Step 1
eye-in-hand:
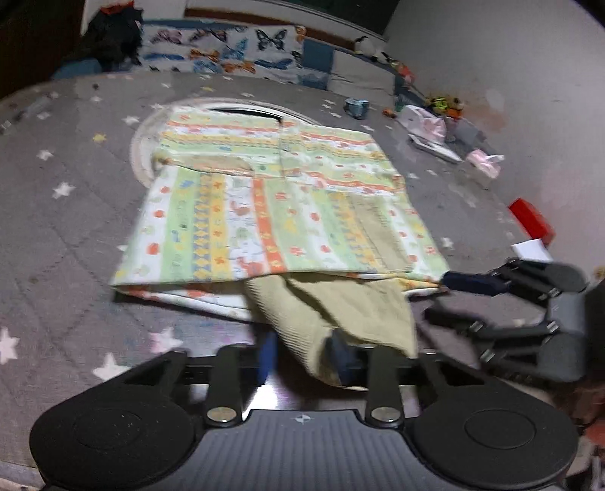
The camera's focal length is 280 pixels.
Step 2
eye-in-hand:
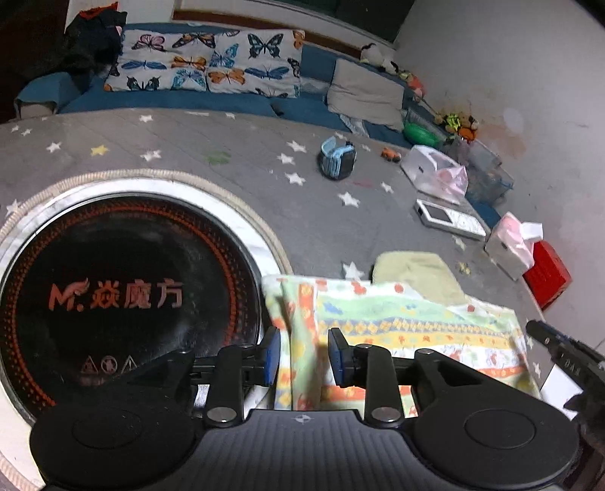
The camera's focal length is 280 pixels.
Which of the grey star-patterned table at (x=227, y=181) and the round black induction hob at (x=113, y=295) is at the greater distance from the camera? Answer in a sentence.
I think the grey star-patterned table.

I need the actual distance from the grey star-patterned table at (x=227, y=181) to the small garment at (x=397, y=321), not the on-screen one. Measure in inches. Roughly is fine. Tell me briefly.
Approximately 9 in.

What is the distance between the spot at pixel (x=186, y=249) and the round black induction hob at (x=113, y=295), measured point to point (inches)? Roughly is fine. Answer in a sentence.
It comes to 3 in.

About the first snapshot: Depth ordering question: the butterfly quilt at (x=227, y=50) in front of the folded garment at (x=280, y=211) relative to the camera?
no

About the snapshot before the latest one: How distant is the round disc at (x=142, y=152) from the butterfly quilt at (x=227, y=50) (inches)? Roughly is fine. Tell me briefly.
~70 in

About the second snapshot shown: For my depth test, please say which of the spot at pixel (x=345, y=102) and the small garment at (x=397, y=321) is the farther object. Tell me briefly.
The spot at pixel (x=345, y=102), by depth.

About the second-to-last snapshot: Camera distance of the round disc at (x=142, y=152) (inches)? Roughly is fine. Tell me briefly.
Close to 10 in.

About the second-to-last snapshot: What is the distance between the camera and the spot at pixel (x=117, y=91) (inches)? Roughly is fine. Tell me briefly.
About 14 in.

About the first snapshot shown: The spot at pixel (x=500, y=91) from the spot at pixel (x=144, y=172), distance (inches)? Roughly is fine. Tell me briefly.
Looks like 93 in.

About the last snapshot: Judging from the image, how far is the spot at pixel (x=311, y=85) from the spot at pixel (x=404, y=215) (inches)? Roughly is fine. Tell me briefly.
roughly 68 in

